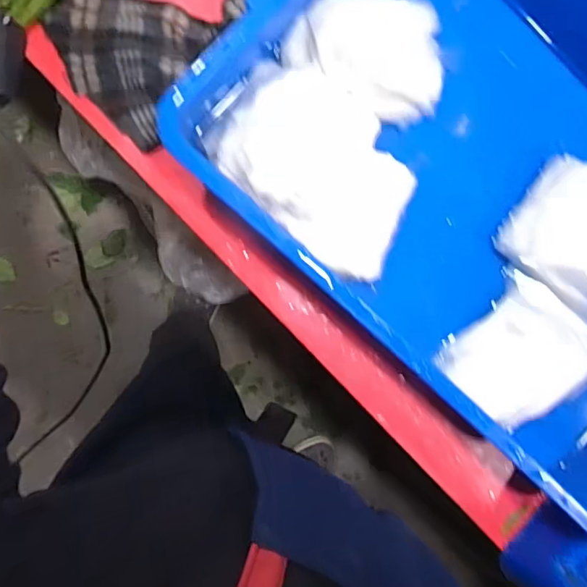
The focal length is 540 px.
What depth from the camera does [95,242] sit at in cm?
135.8

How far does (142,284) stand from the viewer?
4.469 feet

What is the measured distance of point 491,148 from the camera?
677 mm

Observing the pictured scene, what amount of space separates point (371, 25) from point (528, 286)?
32.5 centimetres

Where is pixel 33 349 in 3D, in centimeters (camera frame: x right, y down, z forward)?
(-62.6, 13.0, 135.3)

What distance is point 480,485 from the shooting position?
647 millimetres

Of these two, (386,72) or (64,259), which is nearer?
(386,72)

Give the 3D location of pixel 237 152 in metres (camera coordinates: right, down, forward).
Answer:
(-0.052, -0.132, 0.498)

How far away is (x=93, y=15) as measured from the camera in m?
0.546

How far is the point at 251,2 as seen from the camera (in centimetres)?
45.7

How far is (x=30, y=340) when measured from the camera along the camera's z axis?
1.354 m

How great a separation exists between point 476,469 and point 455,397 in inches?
7.46

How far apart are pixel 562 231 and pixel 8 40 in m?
0.526

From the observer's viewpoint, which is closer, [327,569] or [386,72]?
[327,569]

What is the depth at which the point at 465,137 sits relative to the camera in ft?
2.228

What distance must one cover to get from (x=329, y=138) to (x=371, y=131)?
1.81 inches

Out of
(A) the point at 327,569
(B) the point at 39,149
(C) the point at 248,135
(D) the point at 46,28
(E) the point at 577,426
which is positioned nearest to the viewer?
(A) the point at 327,569

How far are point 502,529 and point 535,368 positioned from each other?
0.651 feet

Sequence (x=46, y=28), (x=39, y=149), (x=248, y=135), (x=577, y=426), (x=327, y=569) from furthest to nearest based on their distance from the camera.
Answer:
1. (x=39, y=149)
2. (x=577, y=426)
3. (x=46, y=28)
4. (x=248, y=135)
5. (x=327, y=569)

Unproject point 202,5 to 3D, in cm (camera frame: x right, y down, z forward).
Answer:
(-9.7, -30.6, 55.4)

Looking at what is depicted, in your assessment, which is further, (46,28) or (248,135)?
(46,28)

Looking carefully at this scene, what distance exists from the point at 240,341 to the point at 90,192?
52.0cm

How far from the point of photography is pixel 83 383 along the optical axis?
1344 mm
